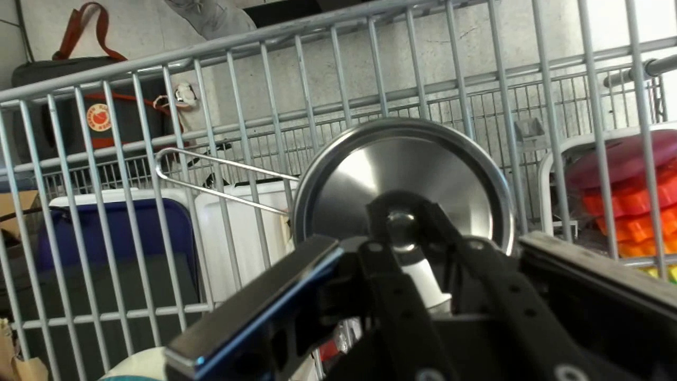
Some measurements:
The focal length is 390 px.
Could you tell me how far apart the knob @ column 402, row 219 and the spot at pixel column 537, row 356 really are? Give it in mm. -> 89
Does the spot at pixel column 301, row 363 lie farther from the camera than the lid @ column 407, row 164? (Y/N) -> N.
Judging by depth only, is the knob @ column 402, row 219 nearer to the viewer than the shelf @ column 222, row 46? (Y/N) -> Y.
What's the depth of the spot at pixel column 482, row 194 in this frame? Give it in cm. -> 18.8
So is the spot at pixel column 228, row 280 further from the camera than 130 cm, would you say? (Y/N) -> N.
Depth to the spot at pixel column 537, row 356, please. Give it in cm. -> 7.4
